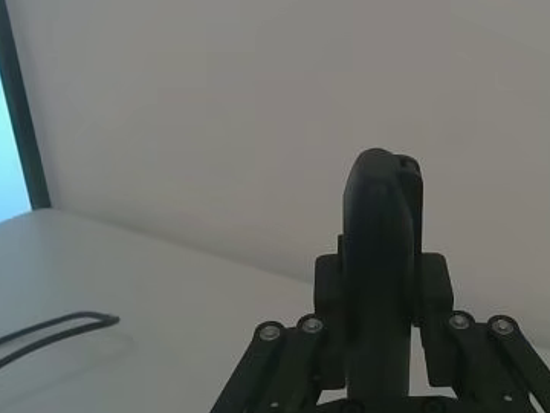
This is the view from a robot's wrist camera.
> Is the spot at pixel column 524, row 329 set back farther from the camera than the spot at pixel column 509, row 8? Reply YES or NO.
YES
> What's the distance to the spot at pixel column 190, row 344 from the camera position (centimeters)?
48.2
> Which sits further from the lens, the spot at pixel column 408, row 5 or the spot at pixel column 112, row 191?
spot at pixel column 112, row 191
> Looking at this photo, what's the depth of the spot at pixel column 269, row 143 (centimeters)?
53.9
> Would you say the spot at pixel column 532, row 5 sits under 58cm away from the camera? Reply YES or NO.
YES
